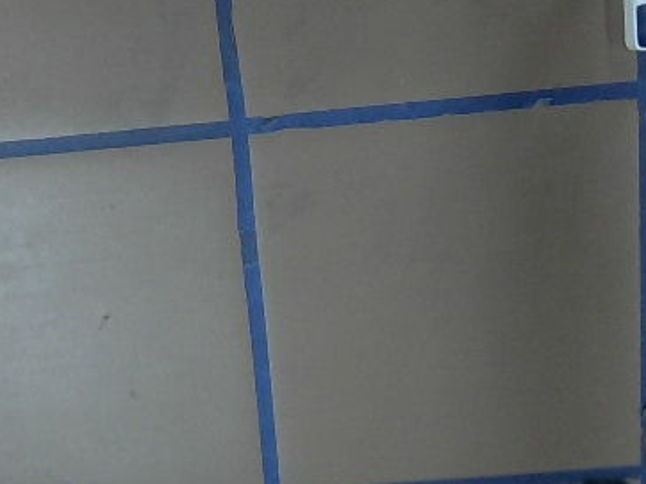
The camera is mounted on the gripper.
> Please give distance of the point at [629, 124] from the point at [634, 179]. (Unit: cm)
roughly 3.3cm
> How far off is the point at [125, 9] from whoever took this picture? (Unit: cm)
roughly 46.7cm
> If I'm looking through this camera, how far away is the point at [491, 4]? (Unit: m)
roughly 0.476m
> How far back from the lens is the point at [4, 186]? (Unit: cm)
roughly 49.0cm
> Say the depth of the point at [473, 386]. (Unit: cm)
roughly 53.5cm
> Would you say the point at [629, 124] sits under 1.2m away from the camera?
yes
